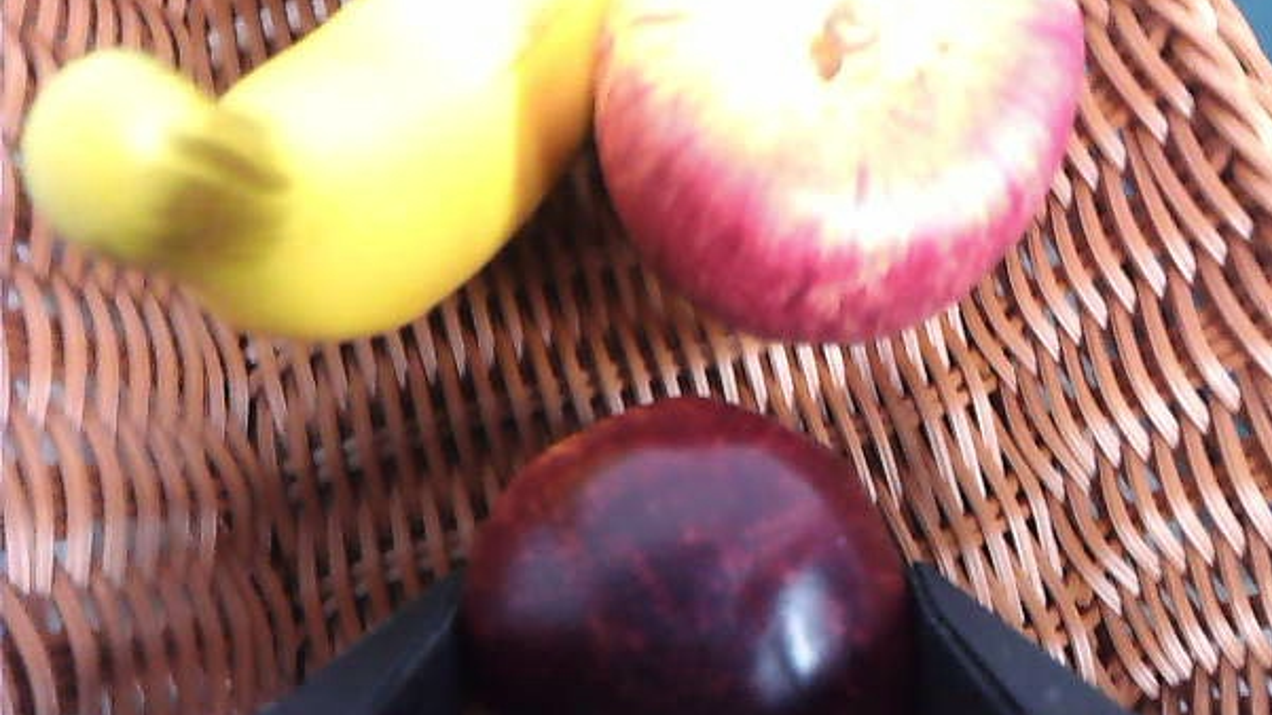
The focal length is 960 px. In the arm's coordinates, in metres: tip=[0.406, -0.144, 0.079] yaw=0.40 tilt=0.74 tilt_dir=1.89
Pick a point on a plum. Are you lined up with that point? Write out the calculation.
Plum: at (691, 635)
Spot straight below the gripper: (701, 596)
Offset right in the image ≈ -0.003 m
Offset up in the image ≈ -0.006 m
Image right, in the arm's axes = (cos(yaw), sin(yaw)) = (cos(0.40), sin(0.40)) = (0.921, 0.389)
Image up, in the arm's axes = (-sin(yaw), cos(yaw)) = (-0.389, 0.921)
Move = offset right · image right + offset up · image up = -0.003 · (0.921, 0.389) + (-0.006) · (-0.389, 0.921) = (0.000, -0.007) m
Target = tip + move = (0.406, -0.144) + (0.000, -0.007) = (0.406, -0.151) m
Distance to move = √(0.000² + (-0.007)²) = 0.007 m
Lined up (within 0.02 m)? 0.007 < 0.02, so yes
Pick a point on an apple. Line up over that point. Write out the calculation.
Apple: at (839, 79)
Spot straight below the gripper: (701, 596)
Offset right in the image ≈ 0.016 m
Offset up in the image ≈ 0.062 m
Image right, in the arm's axes = (cos(yaw), sin(yaw)) = (cos(0.40), sin(0.40)) = (0.921, 0.389)
Image up, in the arm's axes = (-sin(yaw), cos(yaw)) = (-0.389, 0.921)
Move = offset right · image right + offset up · image up = 0.016 · (0.921, 0.389) + 0.062 · (-0.389, 0.921) = (-0.009, 0.063) m
Target = tip + move = (0.406, -0.144) + (-0.009, 0.063) = (0.397, -0.081) m
Distance to move = √((-0.009)² + 0.063²) = 0.064 m
Lined up before the move (within 0.02 m)? 0.064 ≥ 0.02, so no
